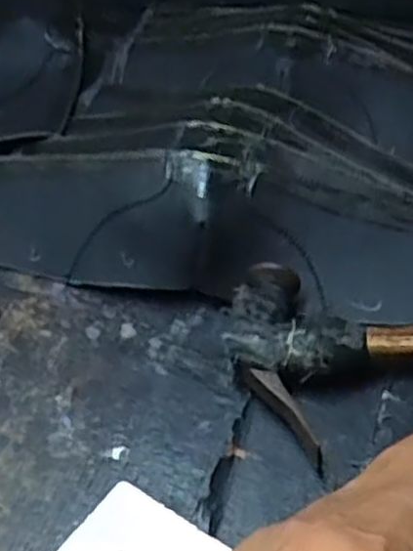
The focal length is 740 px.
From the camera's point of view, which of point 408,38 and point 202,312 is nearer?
point 202,312

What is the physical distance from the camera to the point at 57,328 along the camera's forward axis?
1.450ft

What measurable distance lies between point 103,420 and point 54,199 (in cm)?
15.2

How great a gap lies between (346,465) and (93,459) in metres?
0.13

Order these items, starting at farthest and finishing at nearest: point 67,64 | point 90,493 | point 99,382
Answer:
point 67,64 > point 99,382 > point 90,493

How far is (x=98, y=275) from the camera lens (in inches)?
18.06

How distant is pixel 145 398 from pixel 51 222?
0.447ft

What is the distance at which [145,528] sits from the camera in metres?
0.33

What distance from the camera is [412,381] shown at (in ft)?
1.32

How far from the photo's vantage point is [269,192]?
0.45 metres

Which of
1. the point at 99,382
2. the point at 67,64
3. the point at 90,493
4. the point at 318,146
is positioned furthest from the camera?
the point at 67,64

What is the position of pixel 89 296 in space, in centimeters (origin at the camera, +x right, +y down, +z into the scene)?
(-7.2, 1.3, 45.9)

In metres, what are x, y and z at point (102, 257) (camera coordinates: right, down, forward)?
(-0.064, -0.011, 0.457)

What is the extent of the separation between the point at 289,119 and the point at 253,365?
0.20 meters

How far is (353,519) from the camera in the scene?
0.26m

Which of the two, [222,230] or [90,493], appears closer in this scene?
[90,493]

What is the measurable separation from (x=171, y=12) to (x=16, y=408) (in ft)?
1.38

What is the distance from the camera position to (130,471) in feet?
1.22

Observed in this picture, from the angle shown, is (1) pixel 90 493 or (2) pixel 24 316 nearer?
(1) pixel 90 493

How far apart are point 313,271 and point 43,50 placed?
332mm

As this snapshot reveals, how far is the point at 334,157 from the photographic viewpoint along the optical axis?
486 millimetres

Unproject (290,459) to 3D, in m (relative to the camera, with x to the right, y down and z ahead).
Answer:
(0.043, 0.094, 0.375)

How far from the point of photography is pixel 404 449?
314mm
